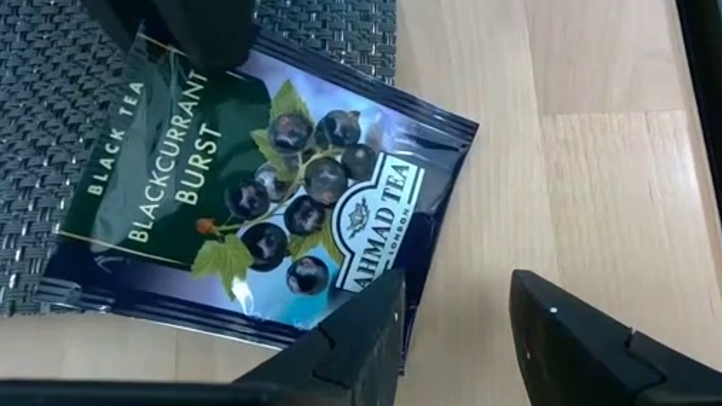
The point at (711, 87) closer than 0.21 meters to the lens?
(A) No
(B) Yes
B
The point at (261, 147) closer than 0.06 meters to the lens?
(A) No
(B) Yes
A
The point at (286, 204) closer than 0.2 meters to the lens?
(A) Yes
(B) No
A
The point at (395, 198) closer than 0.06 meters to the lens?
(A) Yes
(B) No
B
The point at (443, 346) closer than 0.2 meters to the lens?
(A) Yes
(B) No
A
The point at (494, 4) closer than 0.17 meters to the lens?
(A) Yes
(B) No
A
